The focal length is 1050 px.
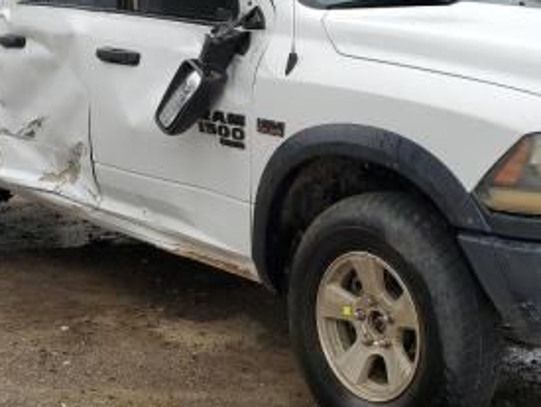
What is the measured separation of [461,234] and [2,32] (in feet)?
9.90

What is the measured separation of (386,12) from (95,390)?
178 cm

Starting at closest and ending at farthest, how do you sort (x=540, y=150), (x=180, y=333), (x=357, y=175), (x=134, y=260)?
(x=540, y=150) < (x=357, y=175) < (x=180, y=333) < (x=134, y=260)

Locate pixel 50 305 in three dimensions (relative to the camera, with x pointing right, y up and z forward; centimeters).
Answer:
(-105, -49, 515)

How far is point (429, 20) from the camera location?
3.40m

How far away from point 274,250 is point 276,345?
33.6 inches

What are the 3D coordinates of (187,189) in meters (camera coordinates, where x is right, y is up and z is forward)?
(-0.32, 0.05, 4.10)

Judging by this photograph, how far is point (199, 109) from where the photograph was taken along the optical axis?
153 inches

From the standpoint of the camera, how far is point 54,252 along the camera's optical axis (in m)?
6.24

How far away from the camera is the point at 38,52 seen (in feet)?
16.2

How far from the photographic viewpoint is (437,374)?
3.07 metres

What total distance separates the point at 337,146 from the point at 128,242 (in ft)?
10.9

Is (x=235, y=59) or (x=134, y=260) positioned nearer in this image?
(x=235, y=59)

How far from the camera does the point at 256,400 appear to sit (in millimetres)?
3907

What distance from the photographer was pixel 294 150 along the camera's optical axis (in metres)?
3.50

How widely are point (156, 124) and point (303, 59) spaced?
851 mm

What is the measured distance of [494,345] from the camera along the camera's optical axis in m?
3.10

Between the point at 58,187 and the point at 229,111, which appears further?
the point at 58,187

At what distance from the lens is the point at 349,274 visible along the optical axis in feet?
11.2

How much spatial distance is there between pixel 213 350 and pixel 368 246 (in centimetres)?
143

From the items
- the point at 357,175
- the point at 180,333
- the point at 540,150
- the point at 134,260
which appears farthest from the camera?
the point at 134,260

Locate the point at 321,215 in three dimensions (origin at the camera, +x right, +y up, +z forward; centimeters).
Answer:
(17, -4, 346)

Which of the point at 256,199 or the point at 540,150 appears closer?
the point at 540,150
